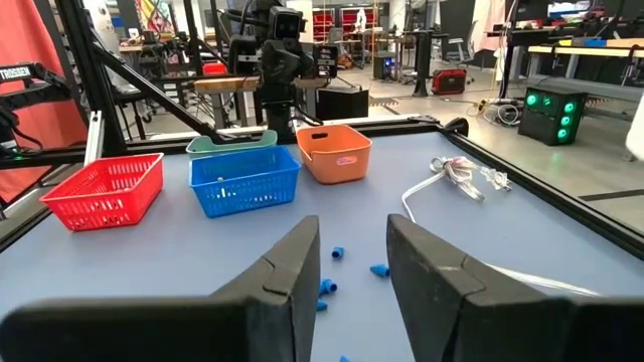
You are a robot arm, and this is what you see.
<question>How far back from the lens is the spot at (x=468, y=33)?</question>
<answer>Maybe 4.36 meters.</answer>
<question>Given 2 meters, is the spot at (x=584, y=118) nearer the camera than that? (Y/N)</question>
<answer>N</answer>
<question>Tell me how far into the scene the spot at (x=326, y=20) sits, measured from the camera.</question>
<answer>About 4.67 meters.</answer>
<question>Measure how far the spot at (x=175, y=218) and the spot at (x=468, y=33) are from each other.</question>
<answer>That's roughly 4.92 meters.</answer>
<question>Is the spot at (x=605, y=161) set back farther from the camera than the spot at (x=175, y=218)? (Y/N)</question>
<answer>Y</answer>
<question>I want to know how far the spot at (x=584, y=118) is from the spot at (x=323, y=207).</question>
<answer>About 4.12 meters, straight-line.</answer>
